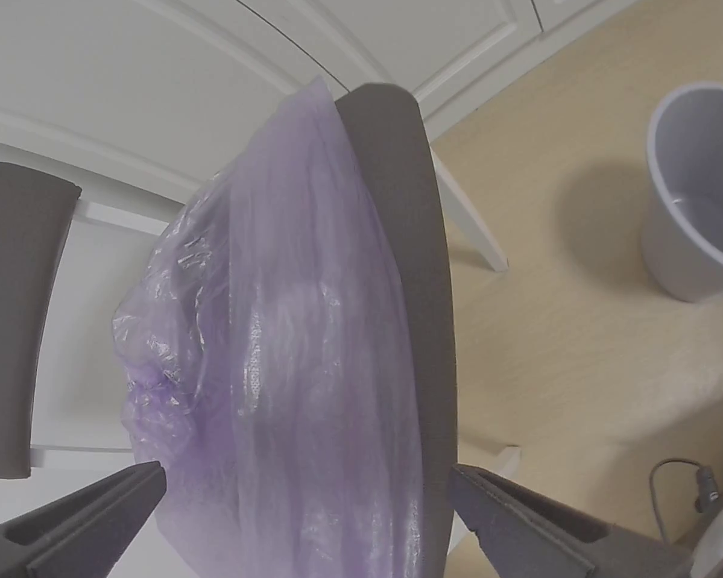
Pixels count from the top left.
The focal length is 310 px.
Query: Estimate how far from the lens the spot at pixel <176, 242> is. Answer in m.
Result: 0.254
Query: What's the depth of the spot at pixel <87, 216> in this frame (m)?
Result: 0.321
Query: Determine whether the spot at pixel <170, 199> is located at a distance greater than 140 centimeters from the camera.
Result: No
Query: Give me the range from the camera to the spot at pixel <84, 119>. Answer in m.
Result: 0.359
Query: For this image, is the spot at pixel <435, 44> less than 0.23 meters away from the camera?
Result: No
